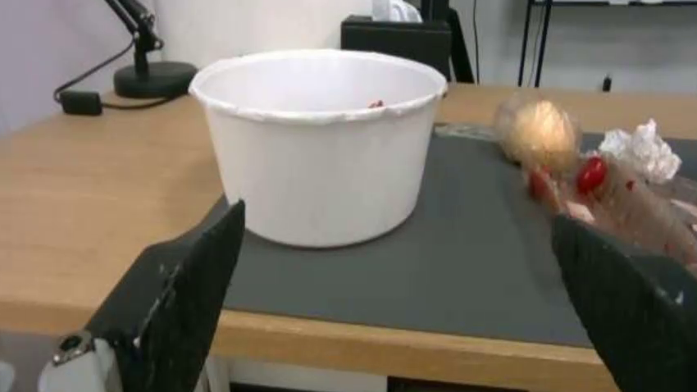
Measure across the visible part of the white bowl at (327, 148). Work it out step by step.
True size ≈ 18.6 cm
Opposite edges: (214, 148), (426, 148)
Size in pixels = 426 − 214 = 212 px
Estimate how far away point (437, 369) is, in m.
0.295
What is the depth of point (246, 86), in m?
0.430
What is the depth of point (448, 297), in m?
0.316
